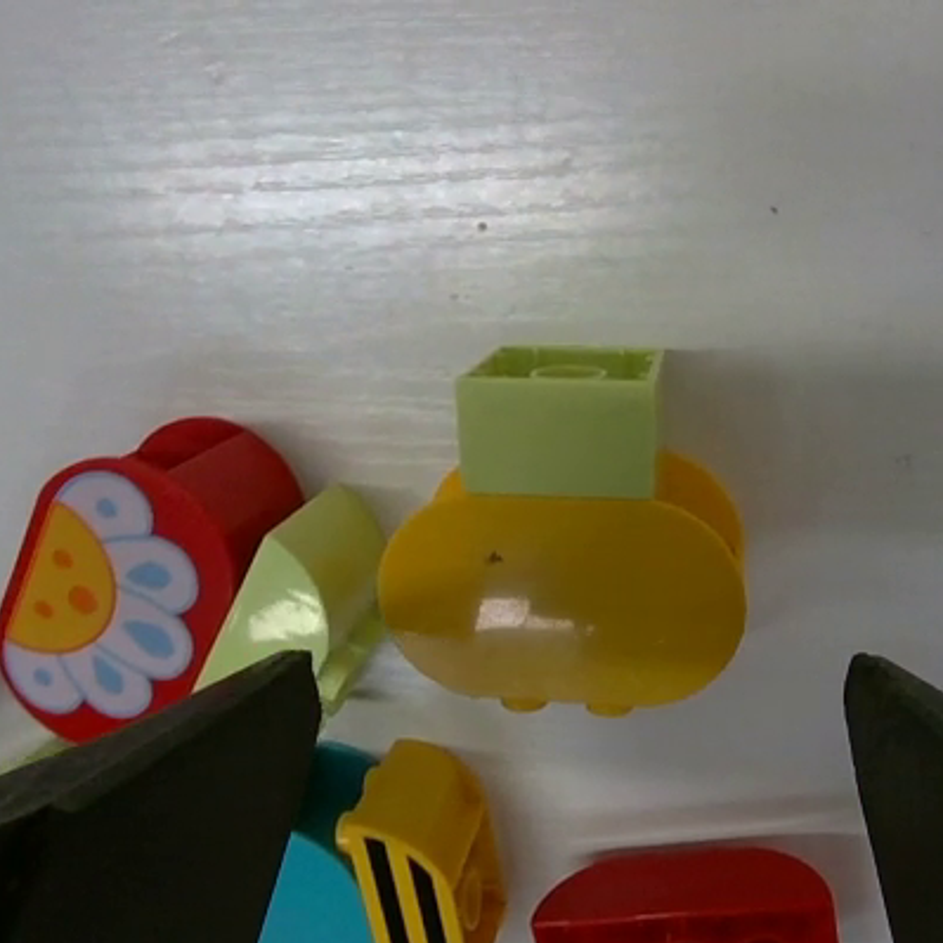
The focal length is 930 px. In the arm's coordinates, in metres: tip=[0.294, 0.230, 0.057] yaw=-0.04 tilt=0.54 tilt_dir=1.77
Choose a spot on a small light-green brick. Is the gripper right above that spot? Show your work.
Small light-green brick: pixel (563, 419)
Spot straight below the gripper: (588, 651)
Offset right in the picture: about -0.005 m
Offset up in the picture: about 0.040 m
Picture right, in the arm's axes = (cos(yaw), sin(yaw)) = (cos(-0.04), sin(-0.04)) = (0.999, -0.040)
Picture up, in the arm's axes = (-sin(yaw), cos(yaw)) = (0.040, 0.999)
Move = offset right * picture right + offset up * picture up = -0.005 * (0.999, -0.040) + 0.040 * (0.040, 0.999) = (-0.003, 0.040) m
Target = tip + move = (0.294, 0.230) + (-0.003, 0.040) = (0.291, 0.270) m
Length of the move = sqrt((-0.003)^2 + 0.040^2) = 0.040 m
Lined up (within 0.02 m)? 0.040 >= 0.02, so no
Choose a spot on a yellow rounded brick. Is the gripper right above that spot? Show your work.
Yellow rounded brick: pixel (558, 594)
Spot straight below the gripper: (588, 651)
Offset right in the picture: about -0.005 m
Offset up in the picture: about 0.011 m
Picture right, in the arm's axes = (cos(yaw), sin(yaw)) = (cos(-0.04), sin(-0.04)) = (0.999, -0.040)
Picture up, in the arm's axes = (-sin(yaw), cos(yaw)) = (0.040, 0.999)
Move = offset right * picture right + offset up * picture up = -0.005 * (0.999, -0.040) + 0.011 * (0.040, 0.999) = (-0.005, 0.011) m
Target = tip + move = (0.294, 0.230) + (-0.005, 0.011) = (0.289, 0.241) m
Length of the move = sqrt((-0.005)^2 + 0.011^2) = 0.012 m
Lined up (within 0.02 m)? 0.012 < 0.02, so yes
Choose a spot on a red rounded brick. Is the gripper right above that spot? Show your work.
Red rounded brick: pixel (688, 934)
Spot straight below the gripper: (588, 651)
Offset right in the picture: about 0.018 m
Offset up in the picture: about -0.070 m
Picture right, in the arm's axes = (cos(yaw), sin(yaw)) = (cos(-0.04), sin(-0.04)) = (0.999, -0.040)
Picture up, in the arm's axes = (-sin(yaw), cos(yaw)) = (0.040, 0.999)
Move = offset right * picture right + offset up * picture up = 0.018 * (0.999, -0.040) + (-0.070) * (0.040, 0.999) = (0.015, -0.071) m
Target = tip + move = (0.294, 0.230) + (0.015, -0.071) = (0.309, 0.159) m
Length of the move = sqrt(0.015^2 + (-0.071)^2) = 0.073 m
Lined up (within 0.02 m)? 0.073 >= 0.02, so no
